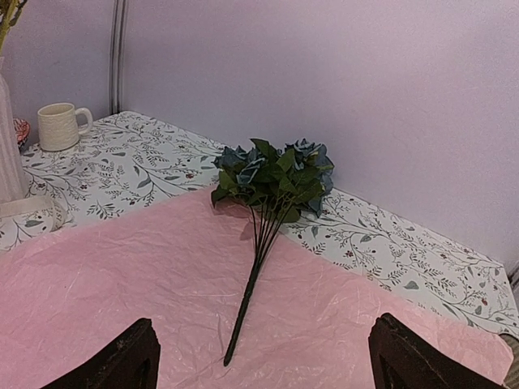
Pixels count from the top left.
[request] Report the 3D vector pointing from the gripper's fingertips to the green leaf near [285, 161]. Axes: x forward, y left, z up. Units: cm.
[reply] (35.7, -4.0, 10.4)
